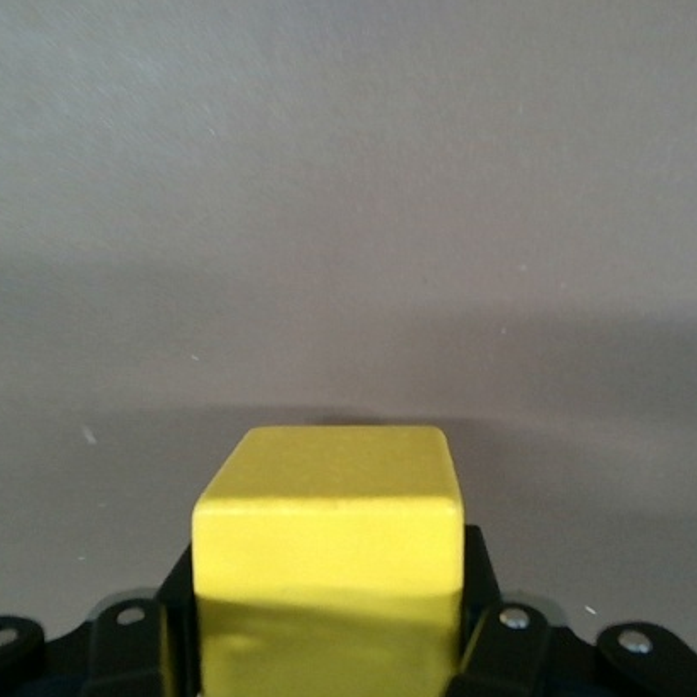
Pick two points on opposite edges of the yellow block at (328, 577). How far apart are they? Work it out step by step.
Physical size ≈ 4.9 cm
Edge pixels: (194, 577), (461, 577)
Size in the image = 461 - 194 = 267 px
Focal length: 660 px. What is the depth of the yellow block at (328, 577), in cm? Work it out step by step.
Depth = focal length · physical size / size in the image = 660 · 4.9 / 267 = 12.1 cm
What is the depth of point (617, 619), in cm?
20.6
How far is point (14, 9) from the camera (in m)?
0.183
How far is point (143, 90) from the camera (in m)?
0.185
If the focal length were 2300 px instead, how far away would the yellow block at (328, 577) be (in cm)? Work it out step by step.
Depth = focal length · physical size / size in the image = 2300 · 4.9 / 267 = 42.2 cm
